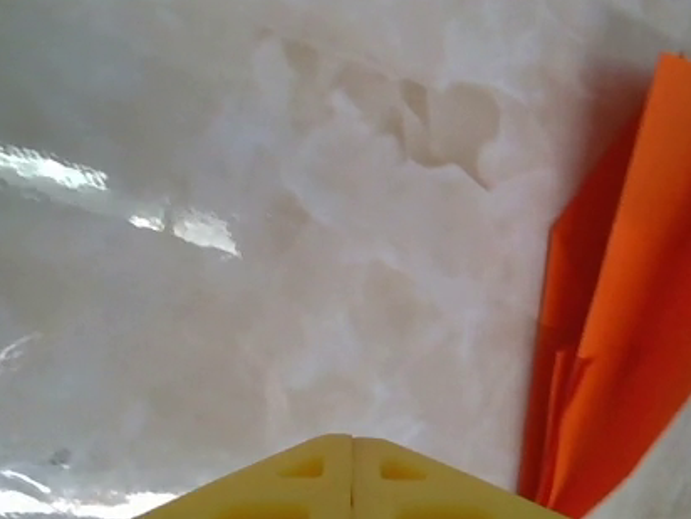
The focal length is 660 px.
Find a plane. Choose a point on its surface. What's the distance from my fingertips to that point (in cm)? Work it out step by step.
Where the fingertips would meet: at (353, 470), depth ≈ 9.4 cm
Plane: at (661, 291), depth ≈ 22.8 cm
Forward = object depth − fingertip depth = 22.8 − 9.4 = 13.4 cm
Right of the fingertips ≈ 10.8 cm
Down from the fingertips ≈ -1.3 cm
Distance = √(forward² + right² + down²) = √(13.4² + 10.8² + (-1.3)²) = 17.3 cm
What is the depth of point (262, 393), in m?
0.165
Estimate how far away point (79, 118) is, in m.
0.130
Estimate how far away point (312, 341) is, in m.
0.171
